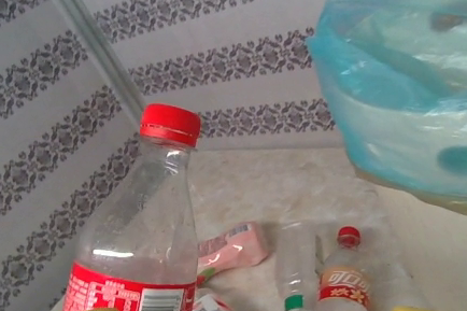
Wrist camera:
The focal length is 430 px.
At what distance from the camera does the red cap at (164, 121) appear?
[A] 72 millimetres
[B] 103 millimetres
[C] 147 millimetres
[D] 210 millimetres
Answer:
D
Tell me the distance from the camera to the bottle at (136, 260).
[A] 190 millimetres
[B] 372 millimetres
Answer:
A
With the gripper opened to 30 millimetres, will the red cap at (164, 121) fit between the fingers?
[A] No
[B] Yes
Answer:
B
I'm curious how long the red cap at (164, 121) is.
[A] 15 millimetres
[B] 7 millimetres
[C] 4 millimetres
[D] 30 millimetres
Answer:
D
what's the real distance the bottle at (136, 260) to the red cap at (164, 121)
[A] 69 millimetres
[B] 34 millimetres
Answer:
A
